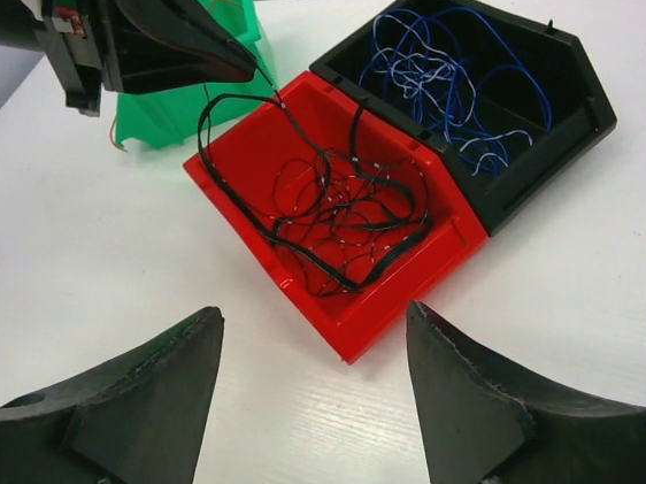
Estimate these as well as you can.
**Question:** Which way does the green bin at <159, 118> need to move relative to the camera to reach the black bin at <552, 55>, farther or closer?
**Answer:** Closer

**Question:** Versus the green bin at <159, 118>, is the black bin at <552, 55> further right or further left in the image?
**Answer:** Right

